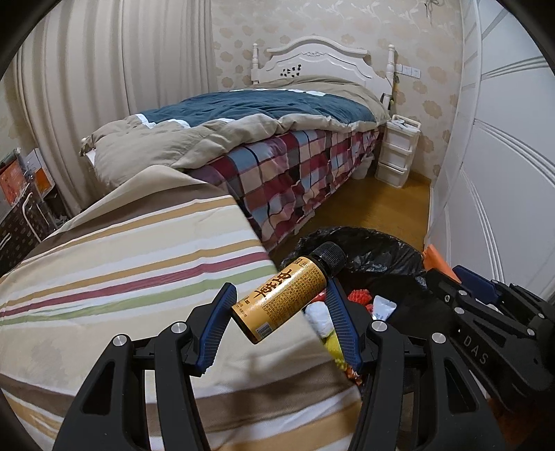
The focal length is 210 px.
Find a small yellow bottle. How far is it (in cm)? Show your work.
Pixel: (283, 300)
Endpoints: (278, 272), (304, 306)
Size in pixels = sqrt((304 - 278)**2 + (306 - 272)**2) = 43 px
Real size ~ 2.2 cm
Distance from the camera = focal length * real size / size in pixels = 210 * 2.2 / 43 = 10.7 cm
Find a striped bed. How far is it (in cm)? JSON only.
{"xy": [121, 271], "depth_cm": 18.7}
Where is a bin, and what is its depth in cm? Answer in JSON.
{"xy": [375, 250], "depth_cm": 34.0}
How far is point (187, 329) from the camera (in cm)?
7.1
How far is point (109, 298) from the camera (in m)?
0.161
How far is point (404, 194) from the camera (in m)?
1.496
